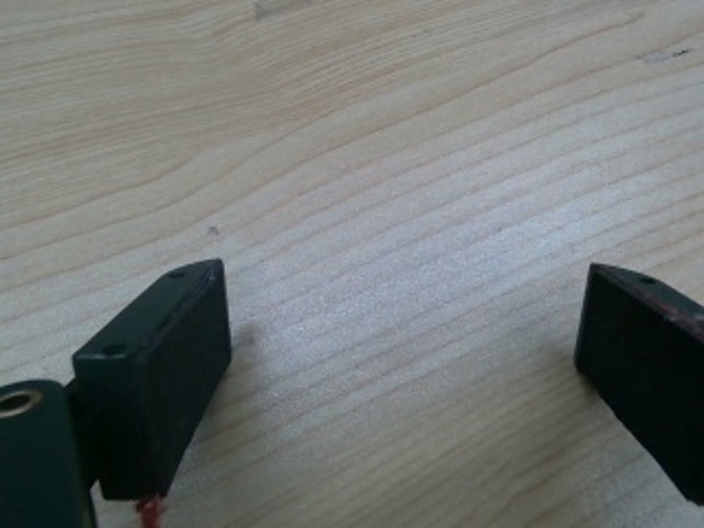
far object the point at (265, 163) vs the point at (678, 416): point at (265, 163)
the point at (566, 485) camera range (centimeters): 9.2
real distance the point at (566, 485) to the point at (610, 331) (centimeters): 3.4
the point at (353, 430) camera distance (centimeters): 9.7
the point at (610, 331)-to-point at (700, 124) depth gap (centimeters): 5.7
